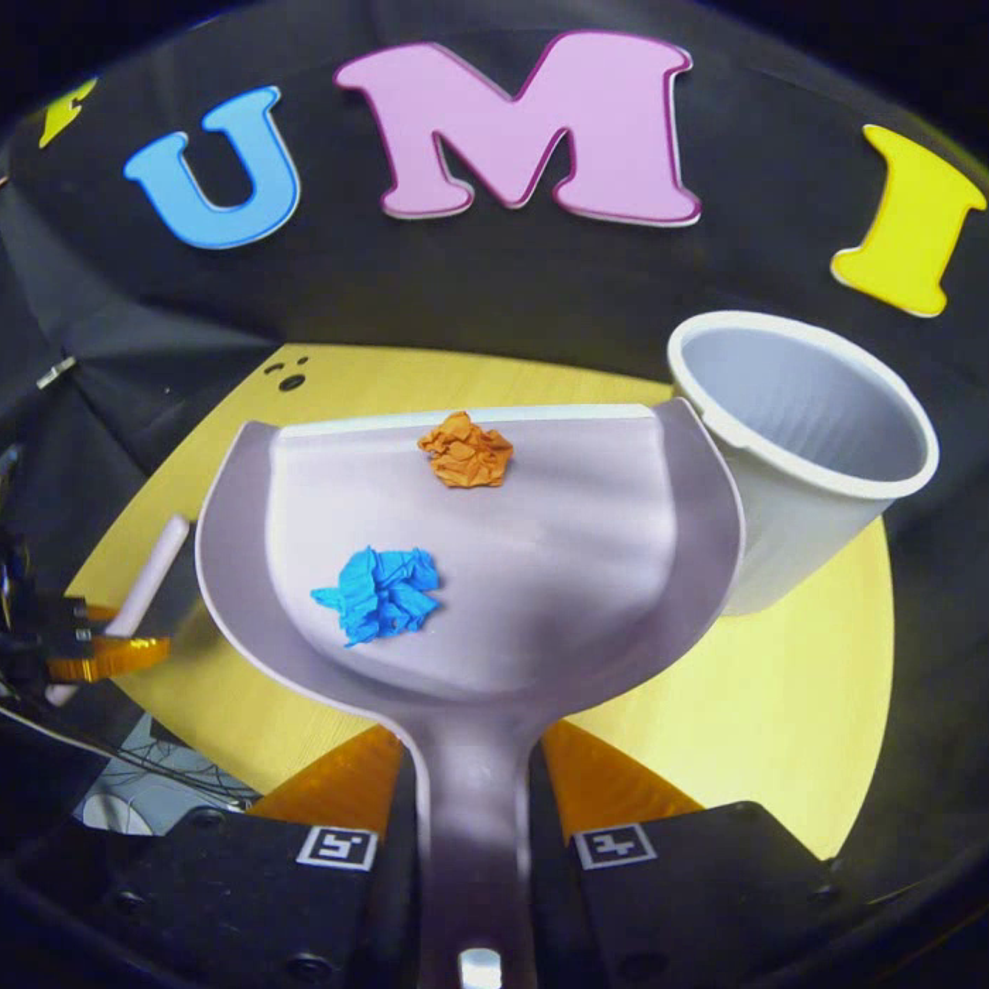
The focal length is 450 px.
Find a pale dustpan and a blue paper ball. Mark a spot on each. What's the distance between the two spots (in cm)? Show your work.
Pale dustpan: at (553, 564), depth ≈ 16.4 cm
Blue paper ball: at (379, 594), depth ≈ 16.1 cm
Difference across the image ≈ 6.5 cm
Depth difference = 16.4 - 16.1 = 0.3 cm
Total distance = sqrt(difference across the image^2 + depth difference^2) = sqrt(6.5^2 + 0.3^2) = 6.5 cm
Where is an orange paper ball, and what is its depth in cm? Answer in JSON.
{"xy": [468, 449], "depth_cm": 17.9}
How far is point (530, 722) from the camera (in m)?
0.112
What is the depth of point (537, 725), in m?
0.113
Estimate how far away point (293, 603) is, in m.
0.165
